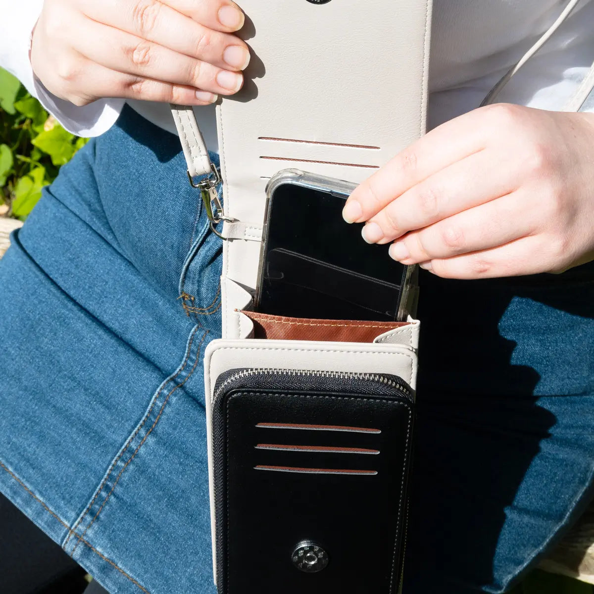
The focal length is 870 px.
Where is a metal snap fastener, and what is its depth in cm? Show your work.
Pixel: (309, 557)
Edges: (293, 551), (327, 564)
Apparent size = √((327 - 293)² + (564 - 551)²) = 36 px
True size ≈ 1.9 cm
Depth = focal length × true size / apparent size = 870 × 1.9 / 36 = 45.9 cm
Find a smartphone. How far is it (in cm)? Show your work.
Pixel: (323, 257)
Edges: (266, 189), (381, 320)
Apparent size = √((381 - 266)² + (320 - 189)²) = 174 px
True size ≈ 8.7 cm
Depth = focal length × true size / apparent size = 870 × 8.7 / 174 = 43.5 cm
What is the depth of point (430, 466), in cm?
51.9
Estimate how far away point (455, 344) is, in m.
0.49
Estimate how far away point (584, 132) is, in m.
0.40
